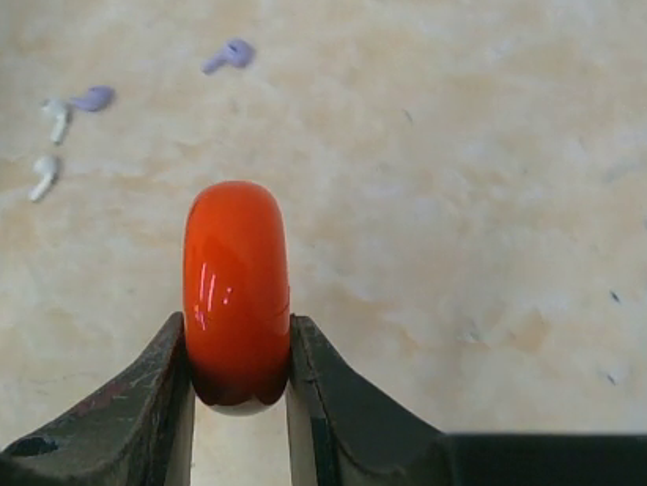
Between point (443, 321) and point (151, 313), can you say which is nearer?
point (443, 321)

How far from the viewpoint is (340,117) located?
1.128ft

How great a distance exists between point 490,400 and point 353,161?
13.8 centimetres

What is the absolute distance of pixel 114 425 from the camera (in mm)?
80

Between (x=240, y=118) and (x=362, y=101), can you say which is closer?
(x=362, y=101)

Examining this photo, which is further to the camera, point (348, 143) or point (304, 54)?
point (304, 54)

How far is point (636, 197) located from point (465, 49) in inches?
4.55

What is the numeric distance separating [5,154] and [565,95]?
0.36 meters

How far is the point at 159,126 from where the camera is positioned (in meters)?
0.38

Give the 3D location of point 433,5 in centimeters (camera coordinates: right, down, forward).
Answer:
(6.1, -13.3, 35.0)

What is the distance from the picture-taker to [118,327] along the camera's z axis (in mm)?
342

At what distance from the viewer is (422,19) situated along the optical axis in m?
0.35

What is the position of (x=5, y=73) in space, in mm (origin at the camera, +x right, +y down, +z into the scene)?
(-245, -131, 452)

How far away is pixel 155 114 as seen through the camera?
388 mm

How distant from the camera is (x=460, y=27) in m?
0.34

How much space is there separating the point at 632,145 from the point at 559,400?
120 mm

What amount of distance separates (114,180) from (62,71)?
114 mm

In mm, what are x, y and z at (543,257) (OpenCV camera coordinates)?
(98, 6, 286)

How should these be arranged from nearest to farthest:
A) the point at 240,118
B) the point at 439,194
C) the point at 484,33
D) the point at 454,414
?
the point at 454,414 < the point at 439,194 < the point at 484,33 < the point at 240,118

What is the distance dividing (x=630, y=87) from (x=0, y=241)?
0.38 meters

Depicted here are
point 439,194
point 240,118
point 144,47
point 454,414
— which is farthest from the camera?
point 144,47

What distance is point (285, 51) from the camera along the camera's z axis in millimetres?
372

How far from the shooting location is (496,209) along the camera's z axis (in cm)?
30.0
